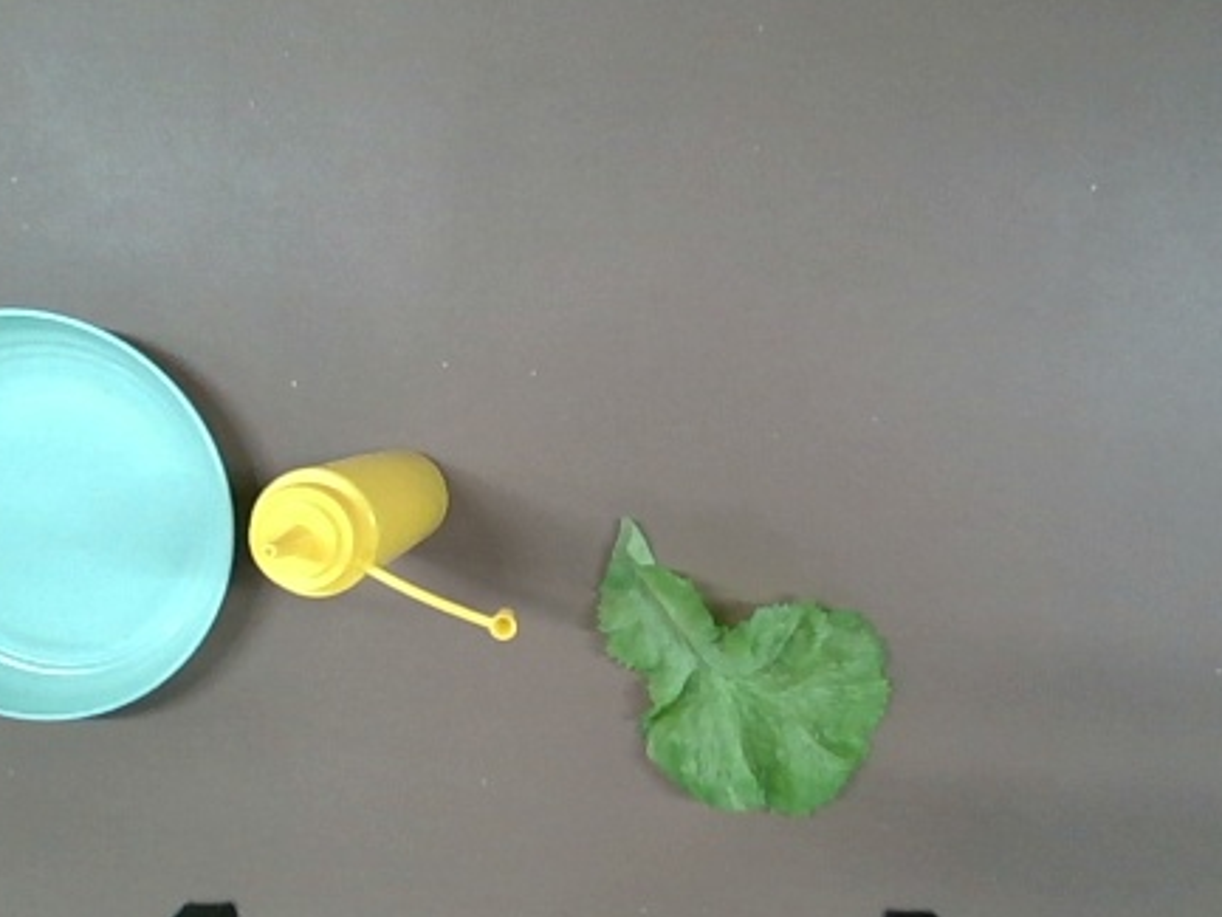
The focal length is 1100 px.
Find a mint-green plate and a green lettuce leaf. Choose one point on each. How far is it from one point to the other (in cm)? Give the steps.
Mint-green plate: at (29, 514), depth ≈ 53.8 cm
Green lettuce leaf: at (754, 698), depth ≈ 53.8 cm
Difference across the image ≈ 37.0 cm
Depth difference = 53.8 - 53.8 = 0.0 cm
Straight-line distance = √(difference across the image² + depth difference²) = √(37.0² + 0.0²) = 37.0 cm
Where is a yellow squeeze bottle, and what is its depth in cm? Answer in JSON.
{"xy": [359, 526], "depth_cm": 39.5}
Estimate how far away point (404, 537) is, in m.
0.452
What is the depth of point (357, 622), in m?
0.548
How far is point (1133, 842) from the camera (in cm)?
55.6
